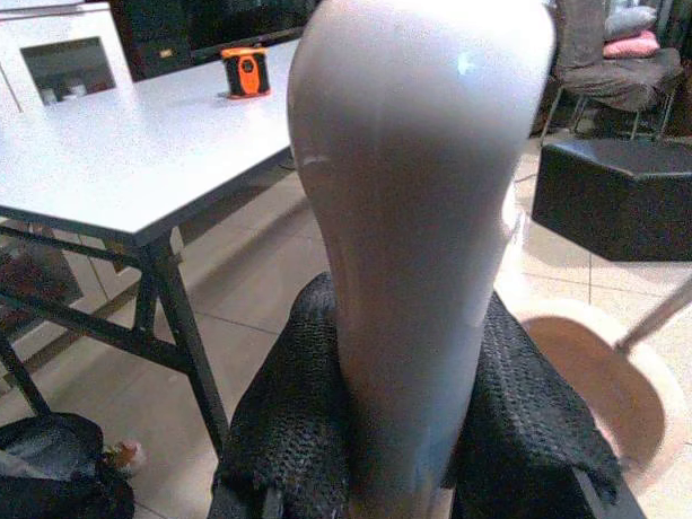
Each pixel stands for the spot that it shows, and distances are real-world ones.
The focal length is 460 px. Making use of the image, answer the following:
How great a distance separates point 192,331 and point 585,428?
1.798ft

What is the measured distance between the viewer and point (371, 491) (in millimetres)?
68

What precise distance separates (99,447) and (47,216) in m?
0.572

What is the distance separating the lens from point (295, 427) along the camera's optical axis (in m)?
0.058

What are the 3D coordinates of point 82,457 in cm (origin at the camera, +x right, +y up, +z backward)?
(-46.9, -35.3, -82.2)

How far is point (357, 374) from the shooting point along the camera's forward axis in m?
0.060

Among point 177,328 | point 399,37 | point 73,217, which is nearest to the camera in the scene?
point 399,37

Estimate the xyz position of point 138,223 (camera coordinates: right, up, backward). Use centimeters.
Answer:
(-18.9, 3.2, -42.2)

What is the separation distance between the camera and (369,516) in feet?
0.233

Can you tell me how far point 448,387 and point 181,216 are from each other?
0.439 metres

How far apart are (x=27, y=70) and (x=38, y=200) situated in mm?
942

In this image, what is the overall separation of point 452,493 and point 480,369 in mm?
22

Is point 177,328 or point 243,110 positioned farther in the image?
point 243,110

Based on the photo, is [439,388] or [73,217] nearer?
[439,388]

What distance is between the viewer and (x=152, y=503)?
0.886 meters

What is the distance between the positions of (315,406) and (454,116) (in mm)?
41

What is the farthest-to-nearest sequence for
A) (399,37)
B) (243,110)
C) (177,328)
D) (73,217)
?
(243,110) → (177,328) → (73,217) → (399,37)

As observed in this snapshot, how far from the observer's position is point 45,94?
1246 millimetres

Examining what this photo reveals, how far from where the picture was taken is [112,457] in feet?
2.950

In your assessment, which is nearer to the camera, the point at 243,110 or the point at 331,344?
the point at 331,344

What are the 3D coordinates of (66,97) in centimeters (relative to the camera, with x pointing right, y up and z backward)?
(-77.6, 44.9, -128.7)

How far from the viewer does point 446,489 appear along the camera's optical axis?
69 mm

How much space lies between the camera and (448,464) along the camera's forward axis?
66 millimetres
